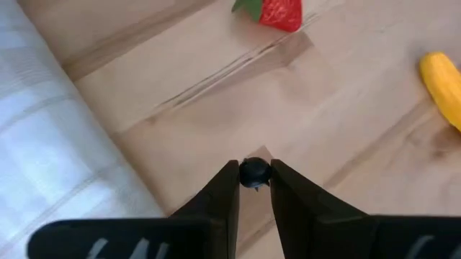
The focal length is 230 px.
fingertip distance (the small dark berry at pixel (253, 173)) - 0.6 centimeters
